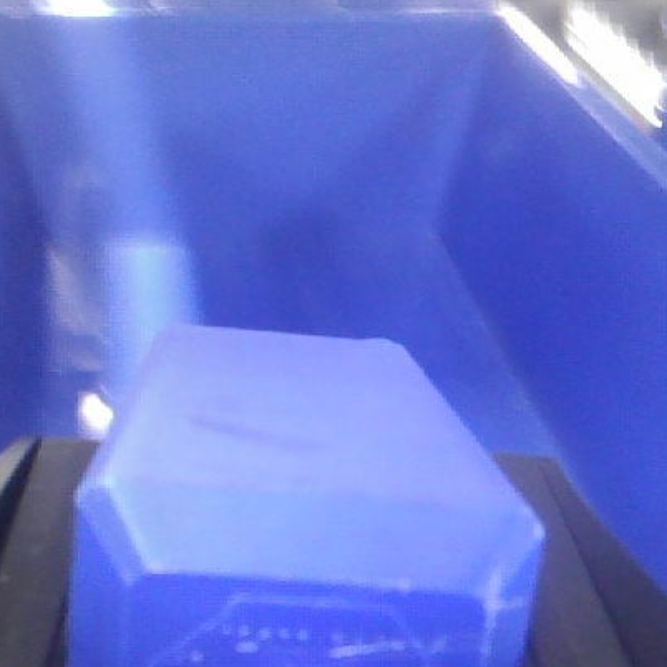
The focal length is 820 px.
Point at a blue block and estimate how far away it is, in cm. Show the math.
Location: (309, 555)
Edges: (77, 541), (536, 566)
Span in the image = sqrt((536 - 77)**2 + (566 - 541)**2) = 460 px
Actual span ~ 4.1 cm
Distance from the camera = focal length * actual span / span in the image = 820 * 4.1 / 460 = 7.3 cm
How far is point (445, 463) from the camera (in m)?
0.088
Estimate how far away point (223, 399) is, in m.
0.100
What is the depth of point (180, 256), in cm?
59.6
